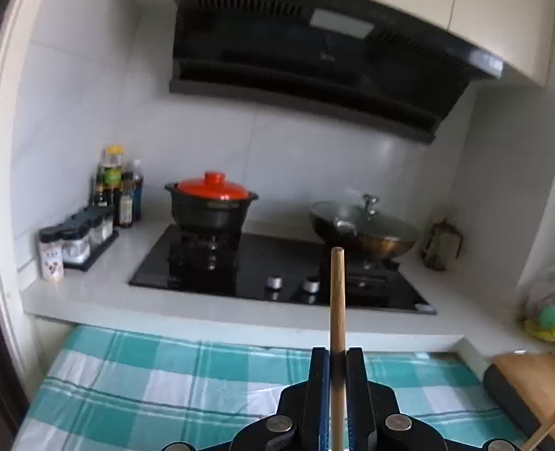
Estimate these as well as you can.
Judging by eye, the surface at (265, 240) is 1.075 meters from the camera.
The camera's distance to the surface at (117, 359) comes out to 0.522 meters.
The vector from the surface at (265, 240) to the surface at (209, 104) has a length of 0.494 meters.
The surface at (458, 304) is at a depth of 0.851 meters.
From the lens, the surface at (527, 54) is about 0.674 meters away.
